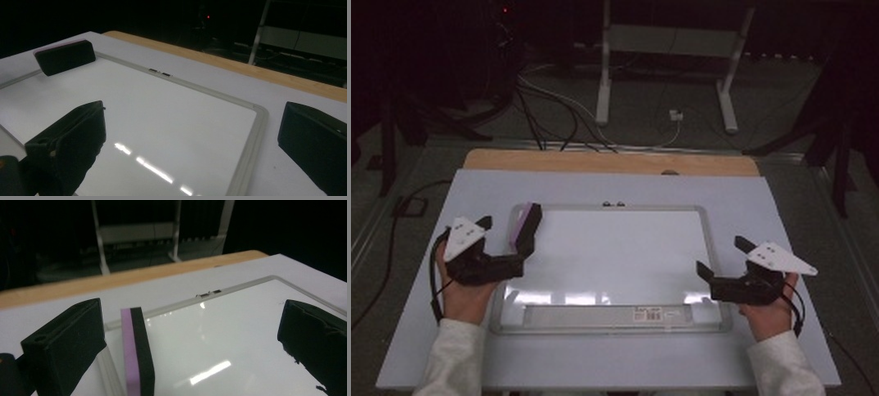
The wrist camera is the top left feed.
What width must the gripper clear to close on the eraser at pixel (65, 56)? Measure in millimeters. 51 millimeters
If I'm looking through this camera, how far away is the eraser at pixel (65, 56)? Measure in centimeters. 37.3 centimeters
